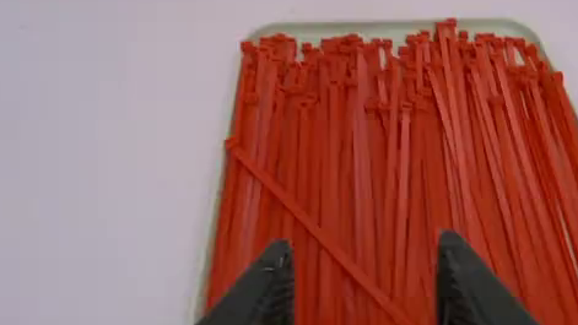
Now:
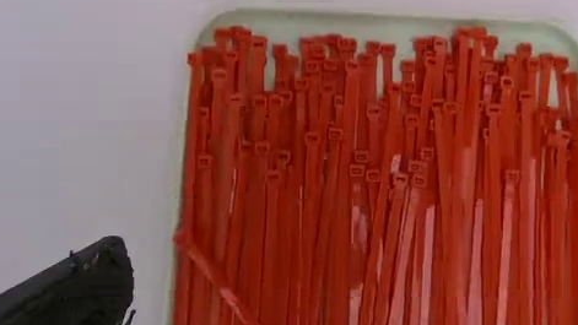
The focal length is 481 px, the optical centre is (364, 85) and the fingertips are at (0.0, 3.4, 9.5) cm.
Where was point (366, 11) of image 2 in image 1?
[368, 20]
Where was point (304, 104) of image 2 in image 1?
[326, 67]
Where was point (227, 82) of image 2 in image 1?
[269, 53]
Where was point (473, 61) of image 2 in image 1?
[451, 43]
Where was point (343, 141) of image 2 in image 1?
[357, 88]
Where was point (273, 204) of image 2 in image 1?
[304, 121]
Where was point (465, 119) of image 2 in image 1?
[452, 72]
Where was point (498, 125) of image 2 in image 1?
[478, 73]
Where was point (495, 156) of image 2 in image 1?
[479, 89]
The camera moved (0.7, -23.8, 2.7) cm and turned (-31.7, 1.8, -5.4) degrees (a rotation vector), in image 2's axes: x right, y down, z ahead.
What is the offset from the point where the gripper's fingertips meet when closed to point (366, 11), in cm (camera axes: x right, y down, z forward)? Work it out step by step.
In image 1: (368, 20)
Lens distortion: small
Corrected for the turn = (368, 20) rotated by (31.7, -1.8, 5.4) degrees = (375, -309)
Shift in y = -309 - 11 = -320 px
Pixels from centre = -309 - 85 = -394 px
Depth = (focal length * move down - pixels from centre * move ahead) / shift = (481 * (-23.8) - (-394) * 2.7) / (-320) = (-11447.8 - (-1063.8)) / (-320) = -10384 / (-320) = 32.5 cm
Right of the camera = (x - centre x) * depth / focal length = (366 - 364) * 32.5 / 481 = 0.1 cm
Down from the camera = (y - centre y) * depth / focal length = (11 - 85) * 32.5 / 481 = -5.0 cm
From the fingertips = (right, down, depth) - fingertips = (0.1, -5.0, 32.5) - (0.0, 3.4, 9.5) = (0.1, -8.4, 23.0) cm
Is that point where the fingertips would close? no
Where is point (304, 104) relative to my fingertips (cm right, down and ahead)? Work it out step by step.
In image 1: (326, 67)
Lens distortion: small
Corrected for the turn = (326, 67) rotated by (31.7, -1.8, 5.4) degrees = (318, -243)
Shift in y = -243 - 104 = -347 px
Pixels from centre = -243 - 85 = -328 px
Depth = (focal length * move down - pixels from centre * move ahead) / shift = (481 * (-23.8) - (-328) * 2.7) / (-347) = (-11447.8 - (-885.6)) / (-347) = -10562.2 / (-347) = 30.4 cm
Right of the camera = (x - centre x) * depth / focal length = (304 - 364) * 30.4 / 481 = -3.8 cm
Down from the camera = (y - centre y) * depth / focal length = (104 - 85) * 30.4 / 481 = 1.2 cm
From the fingertips = (right, down, depth) - fingertips = (-3.8, 1.2, 30.4) - (0.0, 3.4, 9.5) = (-3.8, -2.2, 20.9) cm
Is that point where the fingertips would close? no
